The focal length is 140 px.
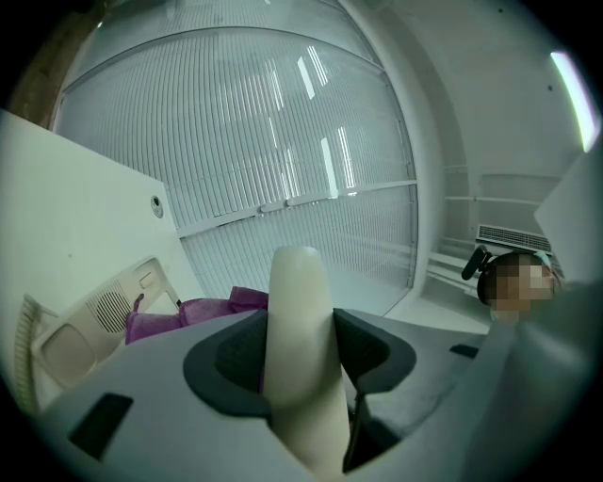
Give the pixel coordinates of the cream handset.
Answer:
(301, 282)

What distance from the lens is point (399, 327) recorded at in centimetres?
6.5

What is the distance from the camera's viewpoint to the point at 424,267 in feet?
4.288

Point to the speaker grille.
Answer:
(111, 309)

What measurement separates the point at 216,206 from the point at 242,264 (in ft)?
0.791

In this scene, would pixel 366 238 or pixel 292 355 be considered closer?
pixel 292 355

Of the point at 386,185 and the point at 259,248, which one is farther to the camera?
the point at 386,185

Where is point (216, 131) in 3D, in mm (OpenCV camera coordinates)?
(-319, -404, 406)

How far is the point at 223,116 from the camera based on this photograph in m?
0.403

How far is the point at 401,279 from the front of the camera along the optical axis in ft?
3.798

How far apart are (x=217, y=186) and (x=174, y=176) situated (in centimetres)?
16.3

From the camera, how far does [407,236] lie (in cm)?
108.9

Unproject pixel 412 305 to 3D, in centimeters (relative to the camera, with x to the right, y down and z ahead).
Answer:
(129.7, 77.7, 134.7)

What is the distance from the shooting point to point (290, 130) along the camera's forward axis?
1.724 ft

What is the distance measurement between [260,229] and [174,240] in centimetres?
31.1

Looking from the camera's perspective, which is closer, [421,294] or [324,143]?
[324,143]

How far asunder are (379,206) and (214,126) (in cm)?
96.0

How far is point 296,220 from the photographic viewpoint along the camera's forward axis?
0.609 m

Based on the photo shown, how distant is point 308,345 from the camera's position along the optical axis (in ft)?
0.284
